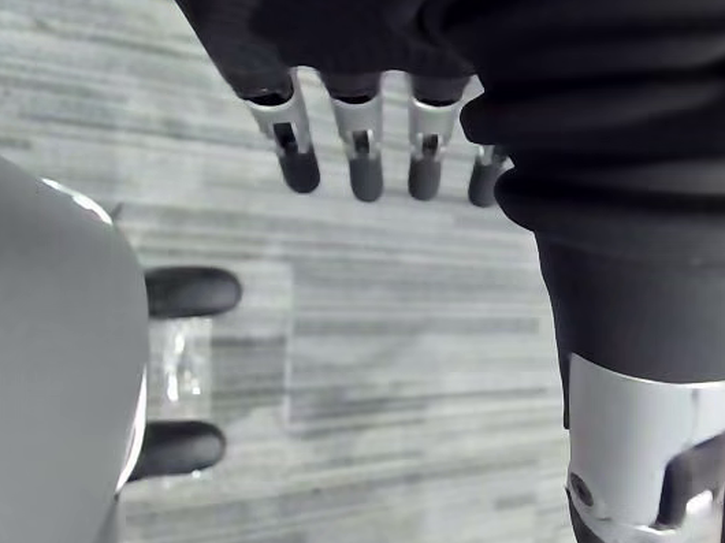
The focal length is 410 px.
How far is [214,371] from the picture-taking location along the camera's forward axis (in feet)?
1.94

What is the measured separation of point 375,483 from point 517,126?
0.69 meters

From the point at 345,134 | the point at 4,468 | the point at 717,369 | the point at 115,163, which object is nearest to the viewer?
the point at 717,369

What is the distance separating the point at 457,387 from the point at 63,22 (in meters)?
0.74

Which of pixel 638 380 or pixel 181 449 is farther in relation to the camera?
pixel 181 449

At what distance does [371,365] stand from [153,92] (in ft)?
1.58

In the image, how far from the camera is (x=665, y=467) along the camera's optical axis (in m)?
0.08

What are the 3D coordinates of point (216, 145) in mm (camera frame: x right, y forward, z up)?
(-197, 589, 172)

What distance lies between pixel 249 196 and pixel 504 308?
460mm

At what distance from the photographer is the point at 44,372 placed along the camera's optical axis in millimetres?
111

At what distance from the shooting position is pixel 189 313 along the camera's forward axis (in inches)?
22.54

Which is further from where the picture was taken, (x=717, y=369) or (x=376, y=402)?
(x=376, y=402)

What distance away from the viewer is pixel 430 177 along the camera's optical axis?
0.17 metres

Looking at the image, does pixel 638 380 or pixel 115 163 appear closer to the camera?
pixel 638 380

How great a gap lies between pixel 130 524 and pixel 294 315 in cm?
33.2

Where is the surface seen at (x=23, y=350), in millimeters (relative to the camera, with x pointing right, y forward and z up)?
(-80, 106, -19)

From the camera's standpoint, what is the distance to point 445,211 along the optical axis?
2.248 ft

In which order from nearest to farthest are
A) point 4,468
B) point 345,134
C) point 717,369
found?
point 717,369 → point 4,468 → point 345,134

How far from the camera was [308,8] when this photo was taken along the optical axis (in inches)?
2.92

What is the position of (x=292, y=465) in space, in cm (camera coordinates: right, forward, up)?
(-10.1, 61.5, -28.4)

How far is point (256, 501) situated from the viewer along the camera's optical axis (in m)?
0.60

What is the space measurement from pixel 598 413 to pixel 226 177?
58.7cm

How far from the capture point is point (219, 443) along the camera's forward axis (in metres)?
0.58
